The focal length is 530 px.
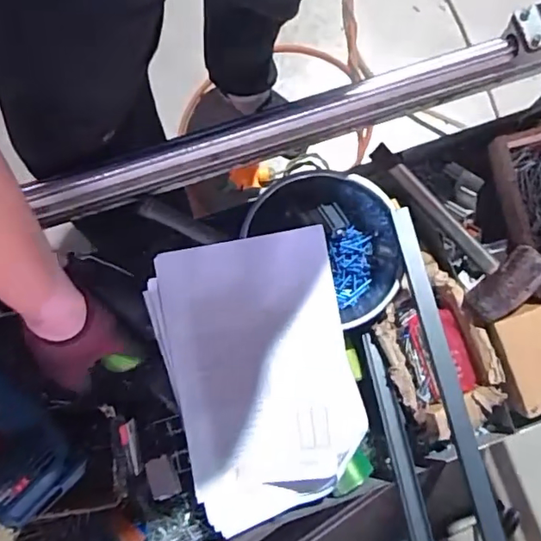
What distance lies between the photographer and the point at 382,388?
0.687m

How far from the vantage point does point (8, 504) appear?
557mm

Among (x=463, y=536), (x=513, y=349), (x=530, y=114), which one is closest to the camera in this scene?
(x=513, y=349)

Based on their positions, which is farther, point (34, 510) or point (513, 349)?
point (513, 349)

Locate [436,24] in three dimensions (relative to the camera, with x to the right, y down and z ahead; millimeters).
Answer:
(469, -695, 1502)

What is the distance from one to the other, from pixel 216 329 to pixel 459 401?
0.979 ft

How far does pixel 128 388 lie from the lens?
732mm

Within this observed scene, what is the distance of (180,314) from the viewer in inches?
25.87

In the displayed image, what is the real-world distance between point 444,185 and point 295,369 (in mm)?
384

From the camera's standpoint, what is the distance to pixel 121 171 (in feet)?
1.930

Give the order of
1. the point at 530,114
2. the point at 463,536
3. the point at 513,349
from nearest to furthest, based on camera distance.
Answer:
the point at 513,349 < the point at 530,114 < the point at 463,536

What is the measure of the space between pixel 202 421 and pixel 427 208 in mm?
405

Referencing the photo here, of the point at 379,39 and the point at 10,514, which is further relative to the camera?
the point at 379,39

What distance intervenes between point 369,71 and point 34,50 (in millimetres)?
1070

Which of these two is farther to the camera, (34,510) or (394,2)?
(394,2)

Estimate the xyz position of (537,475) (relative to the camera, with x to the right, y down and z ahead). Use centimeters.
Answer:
(60.5, 46.7, 120.2)

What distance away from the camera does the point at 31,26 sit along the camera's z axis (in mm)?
540

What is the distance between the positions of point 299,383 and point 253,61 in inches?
33.88

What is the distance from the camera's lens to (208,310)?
0.660m

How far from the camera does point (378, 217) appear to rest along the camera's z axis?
2.475 feet

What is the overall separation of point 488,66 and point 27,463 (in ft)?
2.268

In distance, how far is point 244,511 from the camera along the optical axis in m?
0.645

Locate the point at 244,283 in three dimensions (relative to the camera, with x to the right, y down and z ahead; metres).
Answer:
(-0.033, 0.017, 0.664)
